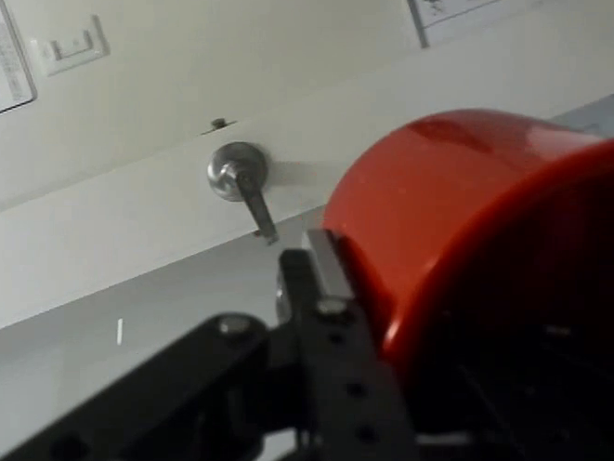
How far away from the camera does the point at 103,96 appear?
1.269 metres

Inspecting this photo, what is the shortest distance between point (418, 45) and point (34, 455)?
1.360 m

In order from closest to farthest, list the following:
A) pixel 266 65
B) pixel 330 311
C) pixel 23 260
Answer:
1. pixel 330 311
2. pixel 23 260
3. pixel 266 65

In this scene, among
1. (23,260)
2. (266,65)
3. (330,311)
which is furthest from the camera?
(266,65)

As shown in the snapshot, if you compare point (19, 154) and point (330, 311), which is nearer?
point (330, 311)

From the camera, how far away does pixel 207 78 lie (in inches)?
51.19

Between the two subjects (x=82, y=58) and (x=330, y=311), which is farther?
(x=82, y=58)

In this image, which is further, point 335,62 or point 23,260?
point 335,62

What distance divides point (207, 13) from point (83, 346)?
72.1cm

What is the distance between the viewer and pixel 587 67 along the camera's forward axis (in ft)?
4.043

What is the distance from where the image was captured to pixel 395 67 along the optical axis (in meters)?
1.167

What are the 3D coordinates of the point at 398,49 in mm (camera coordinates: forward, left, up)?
(1361, -177, 356)

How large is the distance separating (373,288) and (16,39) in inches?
50.24

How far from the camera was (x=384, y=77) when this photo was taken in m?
1.167

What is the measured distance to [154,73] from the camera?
50.36 inches

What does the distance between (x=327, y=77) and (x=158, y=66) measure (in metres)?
0.332

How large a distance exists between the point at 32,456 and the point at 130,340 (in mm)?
1366

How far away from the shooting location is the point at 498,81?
120.6cm

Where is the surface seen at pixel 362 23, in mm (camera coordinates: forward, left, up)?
(1337, -106, 403)

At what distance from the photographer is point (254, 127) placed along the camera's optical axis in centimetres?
113.7

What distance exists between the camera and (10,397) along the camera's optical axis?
1377mm

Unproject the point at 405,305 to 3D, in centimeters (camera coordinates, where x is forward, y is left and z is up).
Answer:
(12.5, -1.7, -1.3)
